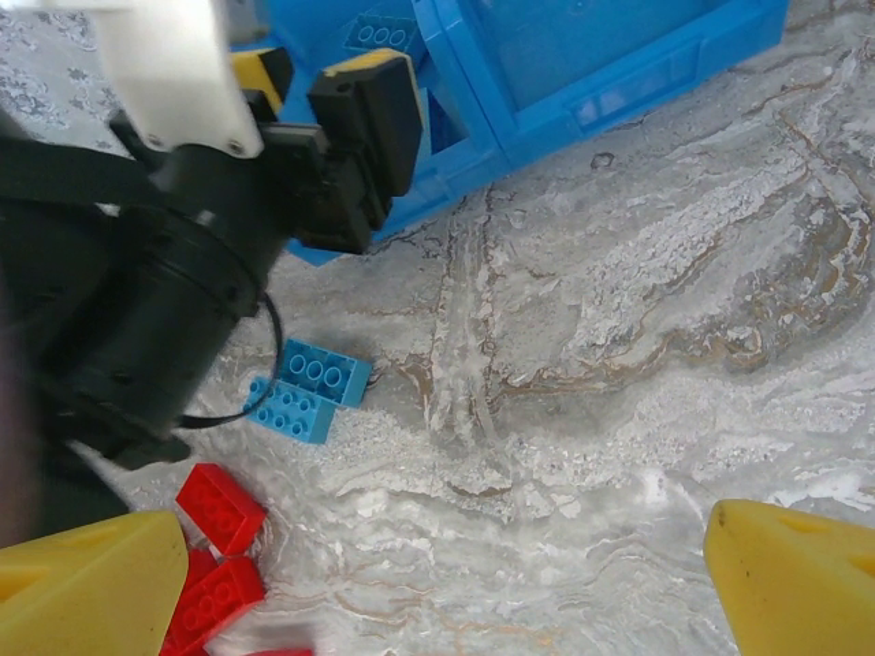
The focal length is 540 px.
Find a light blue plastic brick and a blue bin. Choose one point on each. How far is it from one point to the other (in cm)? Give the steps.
Light blue plastic brick: at (330, 375), depth ≈ 35.6 cm
Blue bin: at (524, 78), depth ≈ 36.5 cm
Offset in the image plane ≈ 24.2 cm
Depth offset = 36.5 − 35.6 = 0.9 cm
Straight-line distance = √(offset in the image plane² + depth offset²) = √(24.2² + 0.9²) = 24.2 cm
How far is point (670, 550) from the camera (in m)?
0.27
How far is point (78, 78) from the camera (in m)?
0.48
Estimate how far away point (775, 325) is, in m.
0.27
